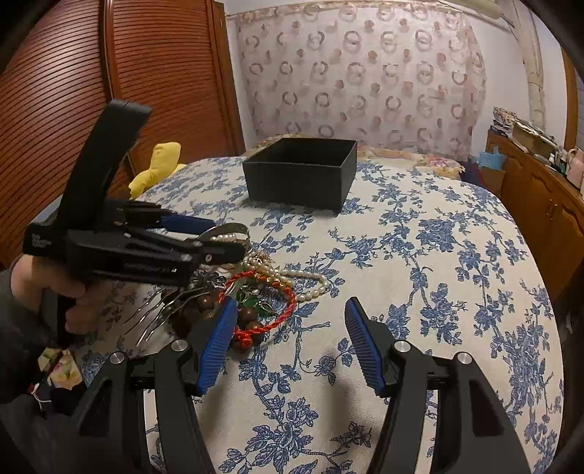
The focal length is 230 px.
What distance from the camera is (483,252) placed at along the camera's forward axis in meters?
0.183

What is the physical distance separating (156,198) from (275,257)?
0.305m

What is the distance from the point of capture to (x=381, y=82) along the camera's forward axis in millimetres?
1456

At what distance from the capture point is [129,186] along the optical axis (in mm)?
533

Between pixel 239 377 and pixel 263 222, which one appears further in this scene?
pixel 263 222

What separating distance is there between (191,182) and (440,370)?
1.503 ft

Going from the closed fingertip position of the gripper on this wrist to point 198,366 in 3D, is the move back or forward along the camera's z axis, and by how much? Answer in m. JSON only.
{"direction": "back", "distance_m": 0.064}

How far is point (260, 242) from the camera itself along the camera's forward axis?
0.769ft

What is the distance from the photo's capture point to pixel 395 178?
0.326 meters

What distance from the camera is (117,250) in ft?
0.311

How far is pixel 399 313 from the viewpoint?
5.98 inches

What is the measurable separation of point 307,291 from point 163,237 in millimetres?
117

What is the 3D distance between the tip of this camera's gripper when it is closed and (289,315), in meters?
0.035

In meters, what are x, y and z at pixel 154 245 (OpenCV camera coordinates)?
(-0.083, 0.000, 0.119)

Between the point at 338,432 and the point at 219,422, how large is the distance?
0.073m

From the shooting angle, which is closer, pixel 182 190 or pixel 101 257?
pixel 101 257

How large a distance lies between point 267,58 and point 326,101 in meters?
0.742

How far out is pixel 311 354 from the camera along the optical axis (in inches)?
5.43

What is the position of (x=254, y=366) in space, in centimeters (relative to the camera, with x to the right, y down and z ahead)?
(-2.4, 8.1, 13.4)

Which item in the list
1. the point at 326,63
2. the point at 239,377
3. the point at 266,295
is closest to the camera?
the point at 239,377

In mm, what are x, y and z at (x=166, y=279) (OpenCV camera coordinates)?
(-73, 20, 118)

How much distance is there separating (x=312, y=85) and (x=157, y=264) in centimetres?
219.4

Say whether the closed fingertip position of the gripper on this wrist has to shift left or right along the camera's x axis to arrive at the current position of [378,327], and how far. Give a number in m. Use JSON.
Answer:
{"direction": "right", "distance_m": 0.036}

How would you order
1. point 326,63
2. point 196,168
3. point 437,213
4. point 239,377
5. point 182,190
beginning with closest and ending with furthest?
1. point 239,377
2. point 437,213
3. point 182,190
4. point 196,168
5. point 326,63

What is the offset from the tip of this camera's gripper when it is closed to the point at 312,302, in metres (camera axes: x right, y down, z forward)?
(0.016, 0.007, 0.043)

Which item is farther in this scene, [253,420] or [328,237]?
[328,237]

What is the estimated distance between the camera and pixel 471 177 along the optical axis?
2.968 ft
